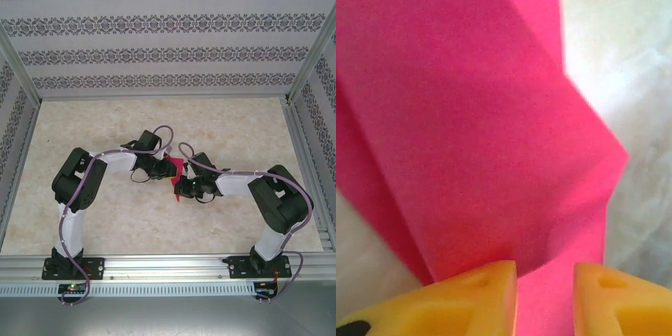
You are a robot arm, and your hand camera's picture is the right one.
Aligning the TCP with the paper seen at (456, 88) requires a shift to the left.
